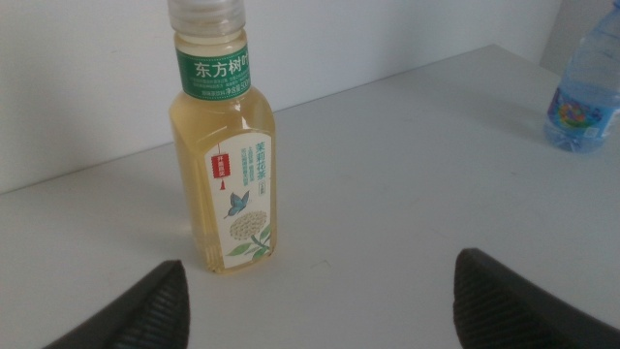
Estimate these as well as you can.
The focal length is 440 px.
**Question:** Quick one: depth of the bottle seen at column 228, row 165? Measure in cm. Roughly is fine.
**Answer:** 28 centimeters.

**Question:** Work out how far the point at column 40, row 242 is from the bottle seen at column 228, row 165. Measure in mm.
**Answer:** 204 millimeters.

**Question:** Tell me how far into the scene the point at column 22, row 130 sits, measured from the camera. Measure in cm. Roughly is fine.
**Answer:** 39 centimeters.

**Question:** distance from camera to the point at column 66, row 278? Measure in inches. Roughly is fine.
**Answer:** 13 inches.

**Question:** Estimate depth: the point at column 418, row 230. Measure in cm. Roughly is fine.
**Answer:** 39 centimeters.

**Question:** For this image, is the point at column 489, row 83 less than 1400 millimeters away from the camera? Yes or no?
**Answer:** Yes.

